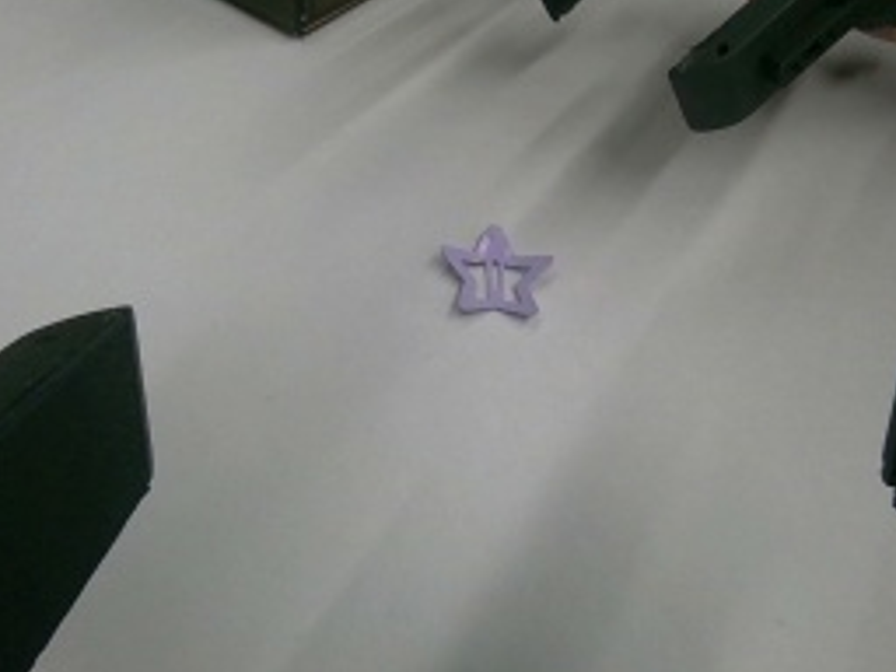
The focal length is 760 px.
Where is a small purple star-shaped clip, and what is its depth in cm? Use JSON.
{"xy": [488, 264], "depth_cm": 19.6}
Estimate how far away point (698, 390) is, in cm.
18.1
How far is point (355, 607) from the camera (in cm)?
13.9
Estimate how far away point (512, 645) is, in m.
0.139
